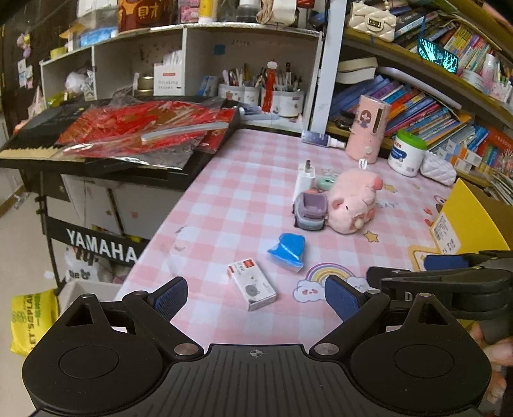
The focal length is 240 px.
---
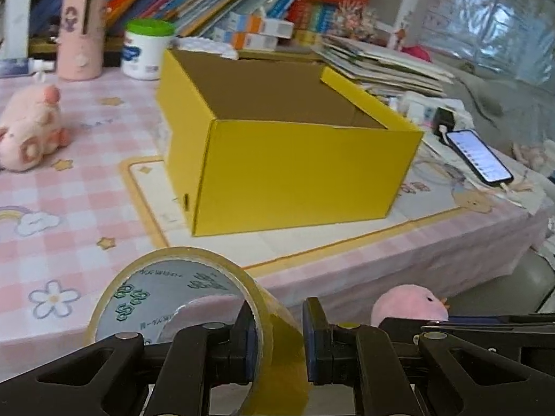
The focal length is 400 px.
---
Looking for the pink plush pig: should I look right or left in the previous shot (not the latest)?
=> Right.
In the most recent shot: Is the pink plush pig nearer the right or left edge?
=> Left.
